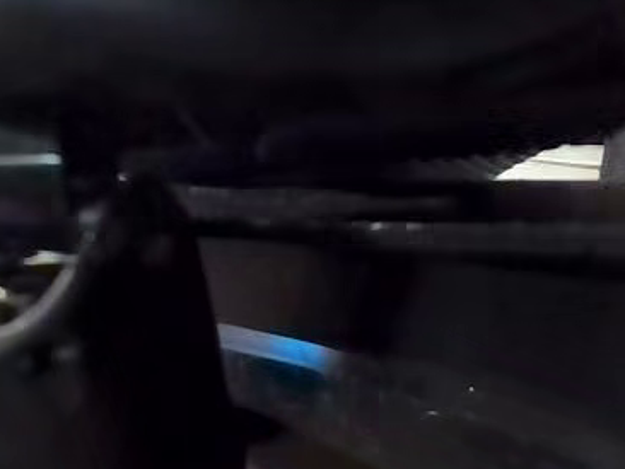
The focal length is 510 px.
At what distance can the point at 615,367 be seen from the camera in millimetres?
66

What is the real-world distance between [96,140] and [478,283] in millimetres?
49

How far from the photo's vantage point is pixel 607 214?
64mm

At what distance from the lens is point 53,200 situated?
56 mm

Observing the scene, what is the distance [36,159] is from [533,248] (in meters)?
0.059

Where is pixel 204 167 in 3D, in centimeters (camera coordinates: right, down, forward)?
(-1.4, -0.8, 6.6)

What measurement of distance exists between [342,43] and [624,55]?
0.097ft

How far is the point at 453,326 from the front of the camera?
0.228 feet

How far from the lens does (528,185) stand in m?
0.066

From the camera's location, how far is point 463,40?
0.055 metres

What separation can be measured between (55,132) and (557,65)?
53 millimetres

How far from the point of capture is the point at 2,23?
2.04 inches

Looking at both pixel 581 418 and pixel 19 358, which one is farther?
pixel 581 418

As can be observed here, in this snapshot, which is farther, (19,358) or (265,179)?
(265,179)

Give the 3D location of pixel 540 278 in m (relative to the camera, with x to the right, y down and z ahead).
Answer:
(0.028, 0.006, 0.066)

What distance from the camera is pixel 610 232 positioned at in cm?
6.4

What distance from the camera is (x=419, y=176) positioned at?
6.9 cm

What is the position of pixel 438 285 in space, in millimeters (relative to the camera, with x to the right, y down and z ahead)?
(16, 7, 69)
